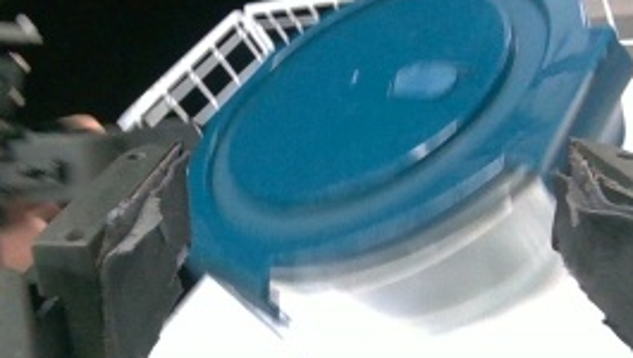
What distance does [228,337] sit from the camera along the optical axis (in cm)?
53.3

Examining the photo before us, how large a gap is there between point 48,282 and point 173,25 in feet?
4.17

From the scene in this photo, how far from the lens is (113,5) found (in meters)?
1.13

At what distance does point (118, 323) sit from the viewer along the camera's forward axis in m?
0.07

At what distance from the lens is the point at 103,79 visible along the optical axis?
115.9 cm

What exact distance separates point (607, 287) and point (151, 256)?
0.07 m

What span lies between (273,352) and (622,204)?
1.473 ft

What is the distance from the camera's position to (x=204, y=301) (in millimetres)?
589

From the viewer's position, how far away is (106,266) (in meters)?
0.07

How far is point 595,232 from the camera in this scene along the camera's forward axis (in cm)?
8.6

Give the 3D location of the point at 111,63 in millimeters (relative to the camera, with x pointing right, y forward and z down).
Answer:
(-460, 1157, -261)

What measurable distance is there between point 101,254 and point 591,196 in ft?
0.25

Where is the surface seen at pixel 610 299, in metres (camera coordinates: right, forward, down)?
(0.049, 0.086, 0.020)

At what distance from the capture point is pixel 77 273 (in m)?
0.07

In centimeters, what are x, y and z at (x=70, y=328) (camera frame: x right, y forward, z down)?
(-3.3, 7.2, 2.0)

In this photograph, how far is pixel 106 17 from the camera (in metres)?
1.12
